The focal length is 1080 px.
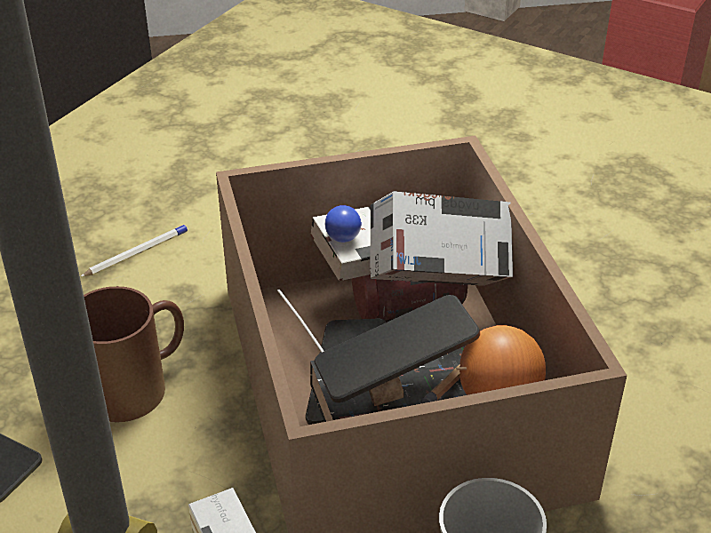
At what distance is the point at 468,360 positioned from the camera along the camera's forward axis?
100.5 cm

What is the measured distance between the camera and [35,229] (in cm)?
63.3

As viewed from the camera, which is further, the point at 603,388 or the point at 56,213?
the point at 603,388

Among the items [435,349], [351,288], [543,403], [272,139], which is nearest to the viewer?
[543,403]

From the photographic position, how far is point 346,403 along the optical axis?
103.7 centimetres

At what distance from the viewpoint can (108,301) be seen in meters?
1.130

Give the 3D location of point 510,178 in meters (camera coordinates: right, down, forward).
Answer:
(0.211, -0.119, 1.470)

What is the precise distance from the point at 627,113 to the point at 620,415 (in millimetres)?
619

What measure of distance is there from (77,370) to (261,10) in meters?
1.266

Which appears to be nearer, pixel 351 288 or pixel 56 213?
pixel 56 213

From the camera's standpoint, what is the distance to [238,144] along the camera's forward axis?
1537 millimetres

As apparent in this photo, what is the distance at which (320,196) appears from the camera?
122.4 centimetres

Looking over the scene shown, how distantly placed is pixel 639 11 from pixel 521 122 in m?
0.751

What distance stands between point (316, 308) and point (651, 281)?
1.329ft

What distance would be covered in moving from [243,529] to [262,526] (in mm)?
224

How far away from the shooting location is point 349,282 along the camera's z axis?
51.00 inches

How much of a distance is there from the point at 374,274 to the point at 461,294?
137mm

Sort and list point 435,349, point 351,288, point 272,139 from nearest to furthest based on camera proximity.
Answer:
point 435,349
point 351,288
point 272,139

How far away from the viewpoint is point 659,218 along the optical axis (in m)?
1.401

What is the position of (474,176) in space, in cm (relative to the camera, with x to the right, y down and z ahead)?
(13.5, -10.3, 123.1)

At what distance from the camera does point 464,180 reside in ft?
4.140

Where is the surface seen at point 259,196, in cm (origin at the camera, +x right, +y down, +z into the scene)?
(-10.6, -7.8, 120.3)
